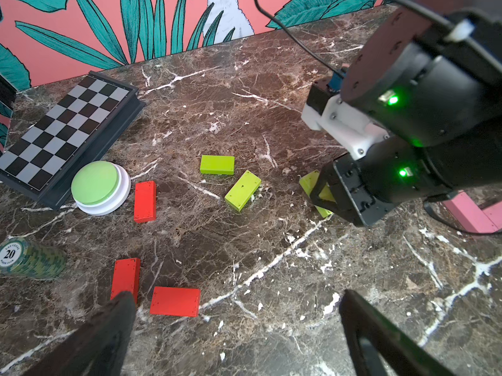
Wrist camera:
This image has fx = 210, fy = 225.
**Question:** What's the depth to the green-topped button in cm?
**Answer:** Around 33.0cm.

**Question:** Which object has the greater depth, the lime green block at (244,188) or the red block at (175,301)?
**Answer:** The lime green block is deeper.

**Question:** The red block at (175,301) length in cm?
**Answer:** It measures roughly 6.1cm.

